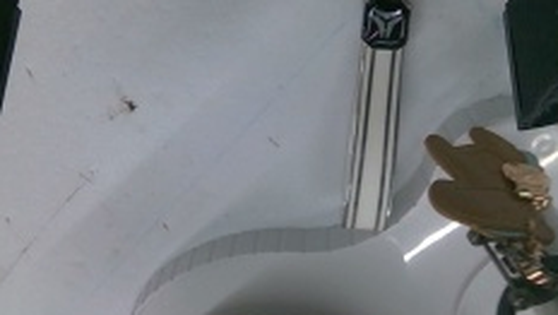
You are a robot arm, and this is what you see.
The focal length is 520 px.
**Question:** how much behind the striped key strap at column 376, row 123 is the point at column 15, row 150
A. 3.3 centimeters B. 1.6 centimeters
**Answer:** A

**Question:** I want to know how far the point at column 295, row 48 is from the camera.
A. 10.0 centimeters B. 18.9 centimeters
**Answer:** B

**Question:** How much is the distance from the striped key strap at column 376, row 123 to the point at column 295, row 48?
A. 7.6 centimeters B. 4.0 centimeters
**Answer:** B

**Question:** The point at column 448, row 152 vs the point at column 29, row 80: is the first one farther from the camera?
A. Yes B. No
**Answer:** B

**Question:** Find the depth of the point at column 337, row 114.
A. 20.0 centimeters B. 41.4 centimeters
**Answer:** A

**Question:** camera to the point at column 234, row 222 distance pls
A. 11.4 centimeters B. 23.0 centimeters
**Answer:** B

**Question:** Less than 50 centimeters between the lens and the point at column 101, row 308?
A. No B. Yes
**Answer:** B

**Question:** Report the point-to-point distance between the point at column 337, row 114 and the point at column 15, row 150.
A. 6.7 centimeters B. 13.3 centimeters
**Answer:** B

